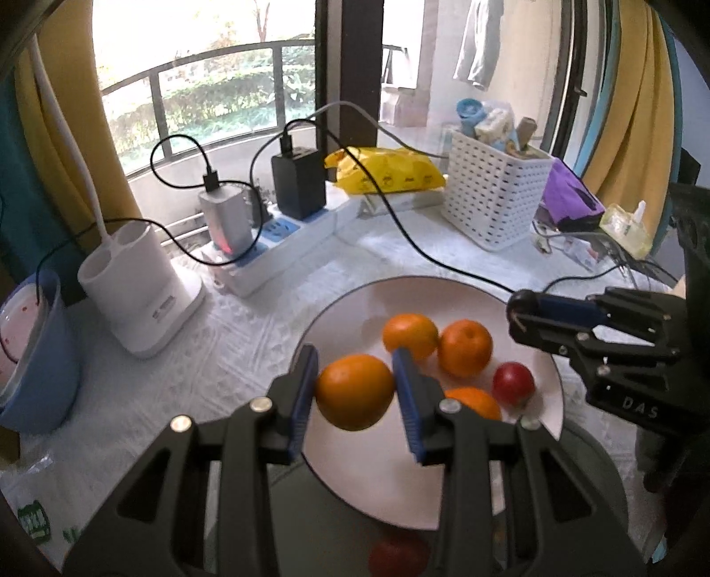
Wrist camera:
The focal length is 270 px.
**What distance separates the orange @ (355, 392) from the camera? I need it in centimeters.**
9.8 cm

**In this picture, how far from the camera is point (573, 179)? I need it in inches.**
14.6 in

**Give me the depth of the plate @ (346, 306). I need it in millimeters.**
192 mm

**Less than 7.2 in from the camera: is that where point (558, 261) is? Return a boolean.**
false

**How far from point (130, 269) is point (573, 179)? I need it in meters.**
0.679 m

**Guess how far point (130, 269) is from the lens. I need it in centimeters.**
17.4 cm

